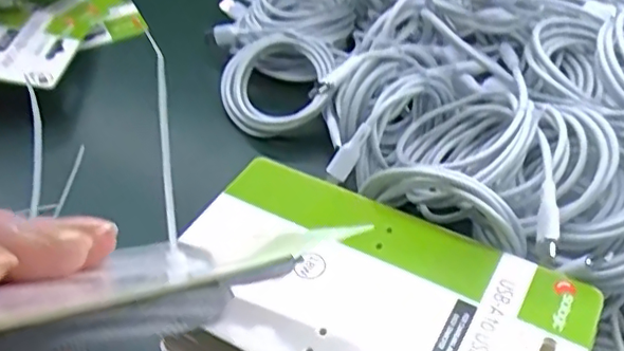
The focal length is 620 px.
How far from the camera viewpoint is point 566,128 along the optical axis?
1.002ft

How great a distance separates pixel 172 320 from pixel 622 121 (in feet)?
0.824

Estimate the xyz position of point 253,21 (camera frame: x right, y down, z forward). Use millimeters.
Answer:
(-43, -113, 457)

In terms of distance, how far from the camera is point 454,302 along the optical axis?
0.261m

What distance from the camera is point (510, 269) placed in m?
0.273

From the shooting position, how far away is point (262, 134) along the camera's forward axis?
41.4 centimetres

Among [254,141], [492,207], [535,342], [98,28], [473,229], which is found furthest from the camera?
[98,28]

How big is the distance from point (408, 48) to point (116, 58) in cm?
23.9

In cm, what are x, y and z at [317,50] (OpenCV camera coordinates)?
(0.4, -8.5, 42.2)

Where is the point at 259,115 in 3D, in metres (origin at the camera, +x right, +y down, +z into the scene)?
(-0.034, -0.039, 0.406)

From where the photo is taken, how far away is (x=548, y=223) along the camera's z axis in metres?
0.262

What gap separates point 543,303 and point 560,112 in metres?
0.104

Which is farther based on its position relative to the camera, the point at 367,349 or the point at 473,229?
the point at 473,229

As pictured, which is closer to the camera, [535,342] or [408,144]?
[535,342]

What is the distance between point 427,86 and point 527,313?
0.461 feet

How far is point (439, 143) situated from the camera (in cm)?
35.8

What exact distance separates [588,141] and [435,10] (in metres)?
0.119

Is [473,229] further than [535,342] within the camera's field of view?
Yes

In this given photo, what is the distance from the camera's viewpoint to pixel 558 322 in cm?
25.3

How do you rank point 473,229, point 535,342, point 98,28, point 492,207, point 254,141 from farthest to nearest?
point 98,28
point 254,141
point 473,229
point 492,207
point 535,342

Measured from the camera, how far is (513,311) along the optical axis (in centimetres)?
25.9

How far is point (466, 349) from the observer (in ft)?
0.810

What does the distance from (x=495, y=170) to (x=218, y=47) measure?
25.0 cm
